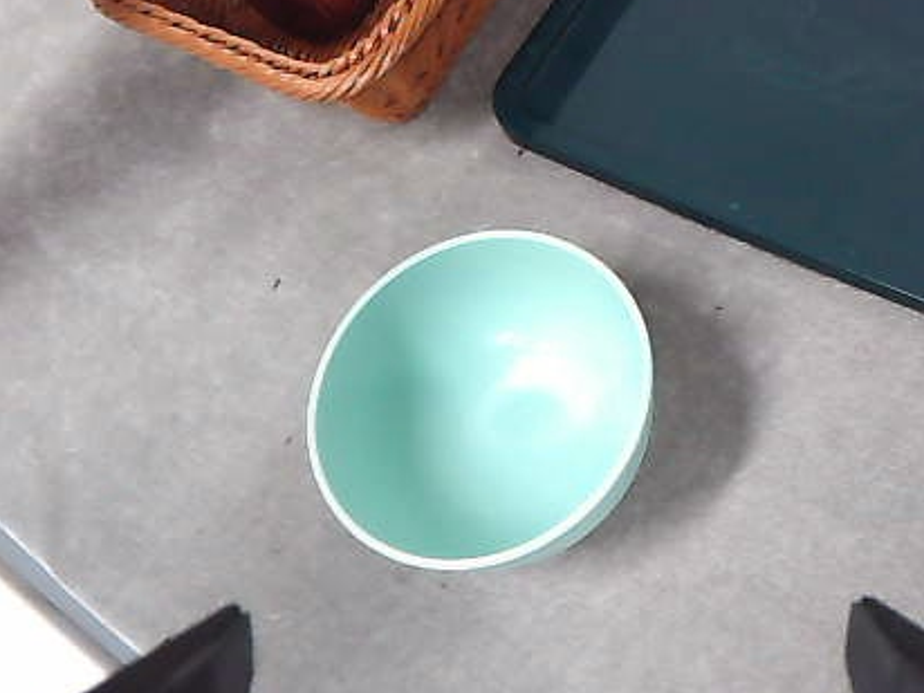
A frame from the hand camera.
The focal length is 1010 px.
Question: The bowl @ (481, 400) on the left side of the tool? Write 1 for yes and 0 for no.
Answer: 1

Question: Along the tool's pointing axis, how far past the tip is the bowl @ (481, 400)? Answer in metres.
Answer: 0.256 m

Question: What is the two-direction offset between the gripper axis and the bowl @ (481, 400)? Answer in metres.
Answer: 0.027 m left, then 0.071 m down

